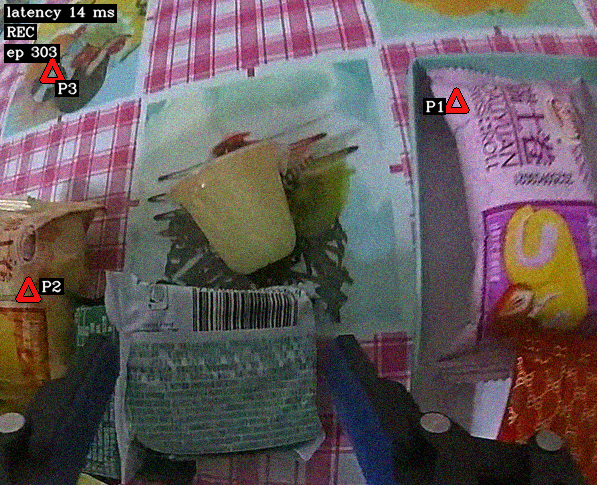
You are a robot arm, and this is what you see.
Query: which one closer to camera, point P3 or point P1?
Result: point P1
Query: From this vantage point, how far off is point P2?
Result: about 5.4 in
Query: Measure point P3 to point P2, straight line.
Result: about 6.7 in
